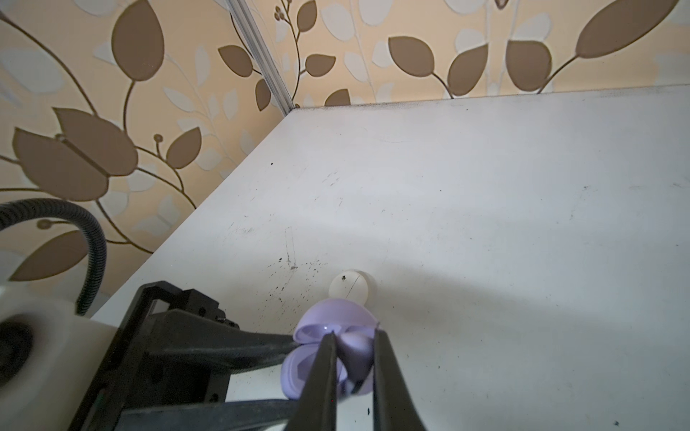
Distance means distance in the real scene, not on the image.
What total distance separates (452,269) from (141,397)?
28.2cm

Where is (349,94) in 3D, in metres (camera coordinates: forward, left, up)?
(0.677, 0.012, 0.299)

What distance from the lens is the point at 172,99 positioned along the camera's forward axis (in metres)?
0.548

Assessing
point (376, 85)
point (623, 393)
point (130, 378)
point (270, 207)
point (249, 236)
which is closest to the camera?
point (130, 378)

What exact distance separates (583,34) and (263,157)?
0.658m

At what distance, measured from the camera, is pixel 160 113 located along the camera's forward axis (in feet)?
1.747

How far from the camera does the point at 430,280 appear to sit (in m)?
0.290

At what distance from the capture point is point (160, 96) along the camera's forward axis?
0.528 m

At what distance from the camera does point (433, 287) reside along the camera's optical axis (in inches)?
11.19

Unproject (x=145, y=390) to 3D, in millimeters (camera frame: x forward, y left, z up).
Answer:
(116, 100, -82)

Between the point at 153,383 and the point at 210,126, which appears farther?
the point at 210,126

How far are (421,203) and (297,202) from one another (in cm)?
22.8

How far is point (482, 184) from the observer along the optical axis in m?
0.357

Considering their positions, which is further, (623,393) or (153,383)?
(623,393)

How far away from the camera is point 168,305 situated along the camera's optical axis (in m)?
0.150

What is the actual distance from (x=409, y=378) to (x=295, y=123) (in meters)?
0.633

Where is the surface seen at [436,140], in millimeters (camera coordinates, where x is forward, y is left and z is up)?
(453, -155, 120)

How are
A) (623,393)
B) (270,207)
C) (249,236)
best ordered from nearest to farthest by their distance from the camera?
(623,393) → (249,236) → (270,207)

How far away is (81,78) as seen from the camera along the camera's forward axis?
1.407 ft

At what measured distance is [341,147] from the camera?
535 millimetres

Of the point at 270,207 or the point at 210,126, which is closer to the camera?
the point at 270,207

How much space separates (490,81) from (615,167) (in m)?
0.278

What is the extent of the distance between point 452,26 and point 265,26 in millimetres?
485

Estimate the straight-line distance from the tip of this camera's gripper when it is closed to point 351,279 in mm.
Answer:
206

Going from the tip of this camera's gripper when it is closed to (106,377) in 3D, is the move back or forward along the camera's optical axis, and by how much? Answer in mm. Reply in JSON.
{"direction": "forward", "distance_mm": 22}

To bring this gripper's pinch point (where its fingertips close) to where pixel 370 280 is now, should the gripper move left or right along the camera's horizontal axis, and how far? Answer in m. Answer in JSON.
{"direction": "right", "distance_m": 0.023}

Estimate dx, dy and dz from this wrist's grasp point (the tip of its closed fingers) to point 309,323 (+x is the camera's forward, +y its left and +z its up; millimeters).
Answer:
(19, 20, 0)
